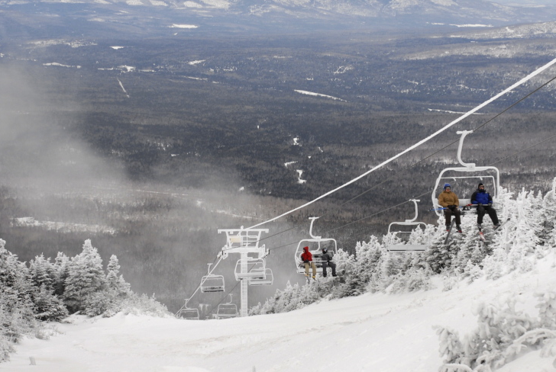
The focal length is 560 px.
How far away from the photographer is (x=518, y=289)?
11.4 meters

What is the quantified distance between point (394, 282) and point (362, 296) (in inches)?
136

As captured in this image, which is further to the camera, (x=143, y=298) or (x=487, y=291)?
(x=143, y=298)

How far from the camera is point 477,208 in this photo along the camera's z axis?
1340 centimetres

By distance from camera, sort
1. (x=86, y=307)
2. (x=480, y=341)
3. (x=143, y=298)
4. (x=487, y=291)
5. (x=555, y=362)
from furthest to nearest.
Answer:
(x=143, y=298) > (x=86, y=307) > (x=487, y=291) > (x=480, y=341) > (x=555, y=362)

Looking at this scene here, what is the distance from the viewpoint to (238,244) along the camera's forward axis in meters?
26.8

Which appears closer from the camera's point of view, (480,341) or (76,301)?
(480,341)

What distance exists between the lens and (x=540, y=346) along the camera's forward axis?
633 centimetres

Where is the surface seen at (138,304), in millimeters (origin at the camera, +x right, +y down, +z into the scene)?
(-10599, 9055, 42885)

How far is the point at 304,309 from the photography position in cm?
3274

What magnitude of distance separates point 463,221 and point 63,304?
2594 centimetres

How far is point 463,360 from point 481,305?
2.27ft

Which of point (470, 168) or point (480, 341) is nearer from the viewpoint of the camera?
point (480, 341)

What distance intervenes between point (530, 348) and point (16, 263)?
37.0m

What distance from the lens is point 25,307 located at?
31808 millimetres

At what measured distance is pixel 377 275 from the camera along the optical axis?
1367 inches

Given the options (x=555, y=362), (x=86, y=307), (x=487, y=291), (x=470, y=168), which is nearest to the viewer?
(x=555, y=362)

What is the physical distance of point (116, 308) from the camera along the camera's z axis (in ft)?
123

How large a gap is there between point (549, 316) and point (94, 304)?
35.7 m

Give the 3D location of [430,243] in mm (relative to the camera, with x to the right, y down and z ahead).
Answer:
(4236, 1605, 15423)

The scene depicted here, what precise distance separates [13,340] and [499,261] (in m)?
21.1

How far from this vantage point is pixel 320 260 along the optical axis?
2121 cm

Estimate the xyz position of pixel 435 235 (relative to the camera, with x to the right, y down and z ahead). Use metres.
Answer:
(8.16, 2.55, 28.70)
